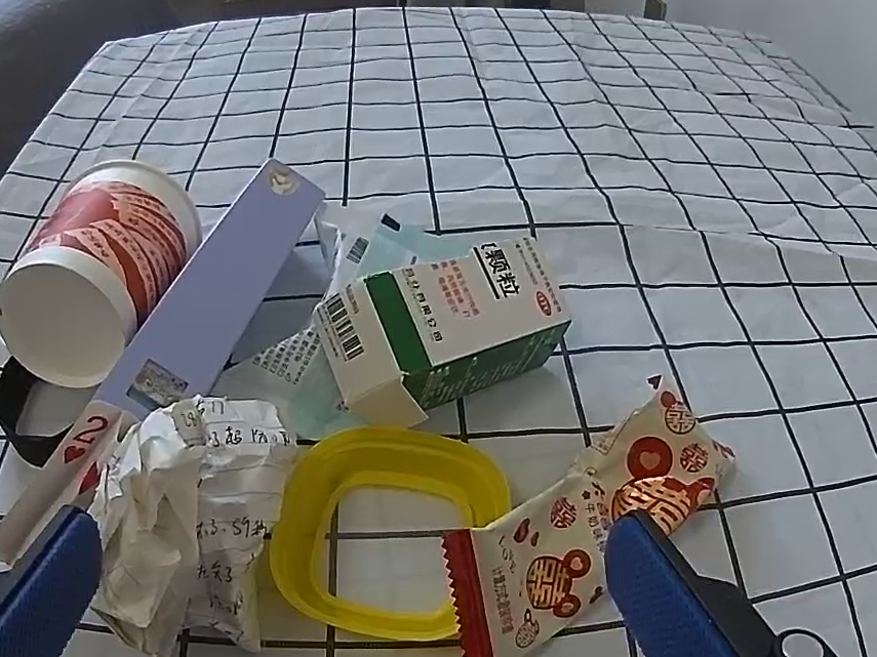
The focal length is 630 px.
Is the green-and-white carton @ [413, 337] too wide to grasp if the fingers open to 1 inch?
a) No
b) Yes
b
What camera-frame translation would place the paper cup @ [123, 231] exactly where the red-and-white snack wrapper @ [521, 573] is (left/right, up/down, forward/back)?
a) right by 5.2 inches, up by 4.2 inches and back by 2.2 inches
b) left by 5.2 inches, up by 4.2 inches and back by 2.2 inches
c) right by 5.2 inches, down by 4.2 inches and back by 2.2 inches
d) left by 5.2 inches, down by 4.2 inches and back by 2.2 inches
c
What vertical direction in the picture is the paper cup from the green-and-white carton @ [413, 337], up or down?
a) up
b) down
a
The paper cup stays where it is. Does the green-and-white carton @ [413, 337] need to be moved left or right to reach it?
a) right
b) left
b
